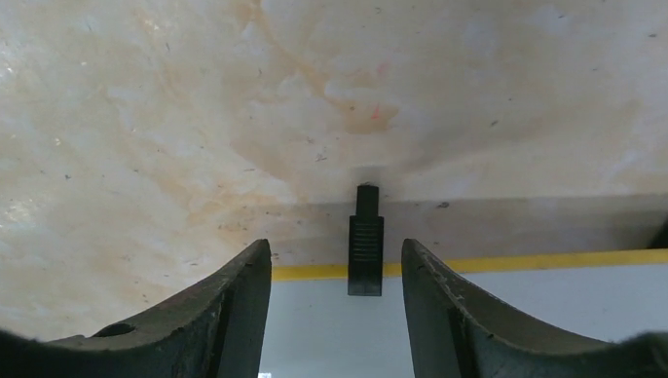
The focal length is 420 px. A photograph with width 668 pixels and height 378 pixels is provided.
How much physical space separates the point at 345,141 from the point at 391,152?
0.061 feet

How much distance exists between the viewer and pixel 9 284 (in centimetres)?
22.1

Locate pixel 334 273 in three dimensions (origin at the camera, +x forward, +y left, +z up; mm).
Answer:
(173, 0, -35)

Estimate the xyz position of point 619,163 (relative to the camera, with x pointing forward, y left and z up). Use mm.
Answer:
(165, -115, 10)

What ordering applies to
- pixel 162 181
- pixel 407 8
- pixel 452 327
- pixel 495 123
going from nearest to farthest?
pixel 452 327 → pixel 407 8 → pixel 495 123 → pixel 162 181

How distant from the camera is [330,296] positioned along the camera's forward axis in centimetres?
17.4

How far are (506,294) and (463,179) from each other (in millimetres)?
49

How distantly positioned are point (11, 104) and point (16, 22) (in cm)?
3.2

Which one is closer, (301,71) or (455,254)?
(301,71)

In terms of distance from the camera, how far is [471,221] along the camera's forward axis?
18.8cm

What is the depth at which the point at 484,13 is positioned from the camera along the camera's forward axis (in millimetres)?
124

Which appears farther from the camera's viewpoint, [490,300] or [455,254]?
[455,254]

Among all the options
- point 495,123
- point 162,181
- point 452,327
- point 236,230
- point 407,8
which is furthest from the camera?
point 236,230

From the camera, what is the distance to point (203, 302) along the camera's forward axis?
0.088 meters

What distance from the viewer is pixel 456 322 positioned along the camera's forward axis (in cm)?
7.9

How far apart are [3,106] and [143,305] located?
129mm

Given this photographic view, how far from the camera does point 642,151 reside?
0.160 metres

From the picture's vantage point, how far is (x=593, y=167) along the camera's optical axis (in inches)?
6.54

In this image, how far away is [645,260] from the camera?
0.163 meters

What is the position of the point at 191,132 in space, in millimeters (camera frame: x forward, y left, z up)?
(154, 52, 21)

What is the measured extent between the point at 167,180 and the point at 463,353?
0.452ft

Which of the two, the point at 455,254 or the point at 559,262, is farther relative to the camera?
the point at 455,254

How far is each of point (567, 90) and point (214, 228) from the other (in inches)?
5.98
